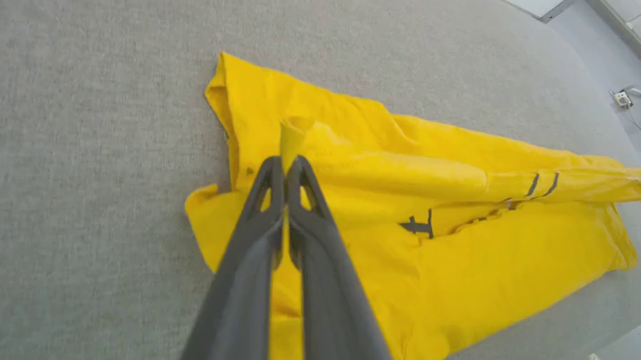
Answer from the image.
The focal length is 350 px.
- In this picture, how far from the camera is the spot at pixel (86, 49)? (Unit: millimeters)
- 160 millimeters
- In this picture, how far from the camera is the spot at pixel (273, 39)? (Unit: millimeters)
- 230 millimeters
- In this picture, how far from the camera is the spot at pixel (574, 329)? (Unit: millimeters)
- 336 millimeters
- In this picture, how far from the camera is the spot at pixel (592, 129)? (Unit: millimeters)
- 507 millimeters
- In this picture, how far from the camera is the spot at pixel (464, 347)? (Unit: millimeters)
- 237 millimeters
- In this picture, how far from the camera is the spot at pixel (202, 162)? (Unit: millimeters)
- 178 millimeters
